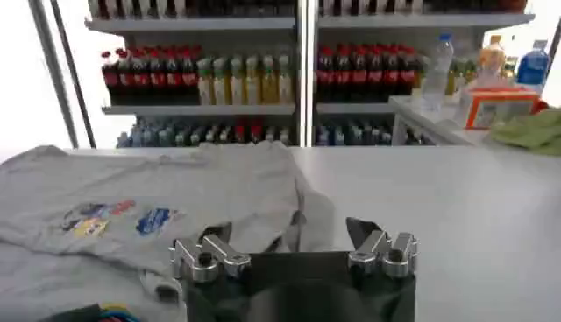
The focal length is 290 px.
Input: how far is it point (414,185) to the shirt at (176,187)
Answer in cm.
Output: 36.6 cm.
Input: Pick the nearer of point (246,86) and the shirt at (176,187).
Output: The shirt at (176,187).
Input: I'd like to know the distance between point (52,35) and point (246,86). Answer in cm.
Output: 145.3 cm.
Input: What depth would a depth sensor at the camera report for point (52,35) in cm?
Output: 179.7 cm.
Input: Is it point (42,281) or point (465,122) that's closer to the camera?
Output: Point (42,281).
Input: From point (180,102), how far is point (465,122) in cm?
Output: 112.1 cm.
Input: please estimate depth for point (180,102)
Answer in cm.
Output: 132.2 cm.
